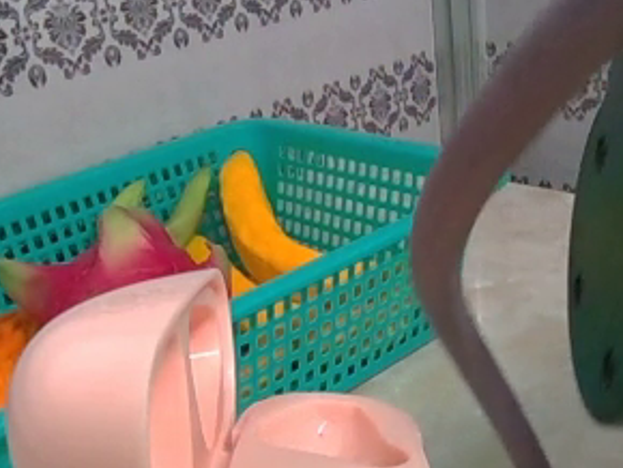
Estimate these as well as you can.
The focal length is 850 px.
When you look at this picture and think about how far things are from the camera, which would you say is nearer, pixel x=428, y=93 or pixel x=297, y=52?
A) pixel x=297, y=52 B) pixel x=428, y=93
A)
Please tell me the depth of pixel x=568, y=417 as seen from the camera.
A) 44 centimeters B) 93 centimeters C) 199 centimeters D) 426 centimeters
A)
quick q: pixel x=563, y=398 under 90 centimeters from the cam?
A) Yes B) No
A)
